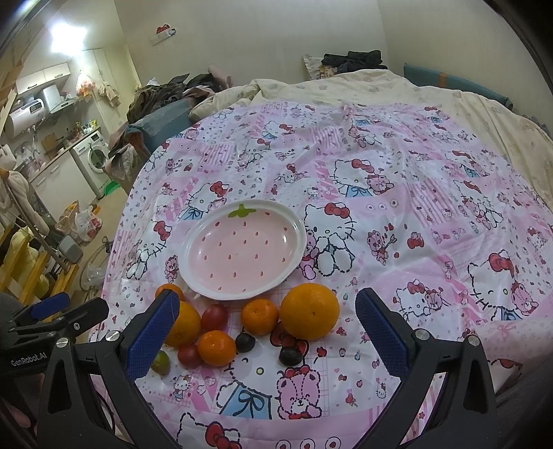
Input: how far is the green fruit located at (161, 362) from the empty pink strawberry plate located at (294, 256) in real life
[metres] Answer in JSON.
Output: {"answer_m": 0.225}
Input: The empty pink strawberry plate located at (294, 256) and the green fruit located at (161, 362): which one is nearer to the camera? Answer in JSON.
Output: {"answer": "green fruit"}
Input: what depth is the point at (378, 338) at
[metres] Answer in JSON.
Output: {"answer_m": 0.077}
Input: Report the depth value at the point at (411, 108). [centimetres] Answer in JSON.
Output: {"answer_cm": 60.8}
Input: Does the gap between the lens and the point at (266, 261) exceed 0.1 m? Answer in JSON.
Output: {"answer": true}
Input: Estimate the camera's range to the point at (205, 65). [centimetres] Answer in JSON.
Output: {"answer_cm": 119.1}
